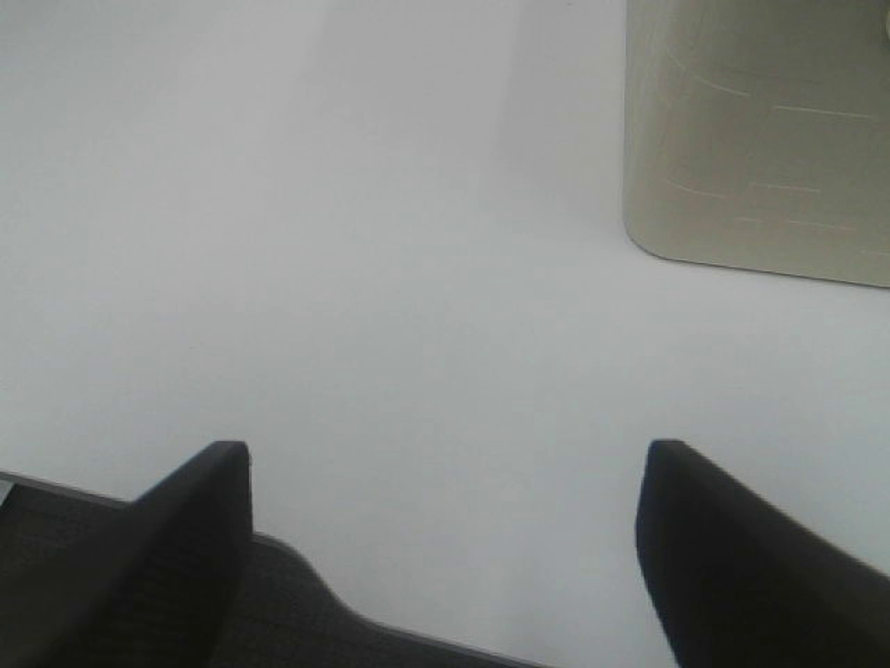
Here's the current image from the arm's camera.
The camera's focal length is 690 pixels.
Question: Compute the x-y correction (gripper frame, no approach) needed to point the gripper at the beige basket located at 758,139. No need to be exact.
Answer: right by 15cm / up by 3cm

Question: What distance separates the beige basket located at 758,139 from the camera? No need to be exact.
Answer: 33cm

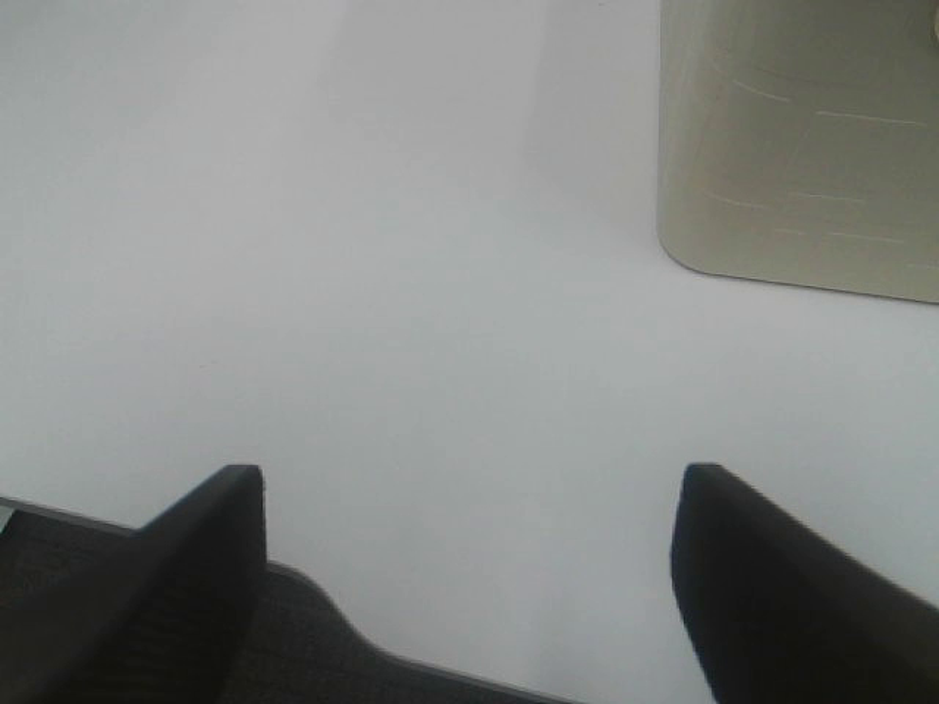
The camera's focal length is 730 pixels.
Question: Compute the x-y correction (gripper frame, no approach) needed to point the gripper at the beige basket located at 800,140. No need to be exact.
Answer: right by 15cm / up by 3cm

Question: What distance separates the beige basket located at 800,140 from the camera? No need to be exact.
Answer: 33cm

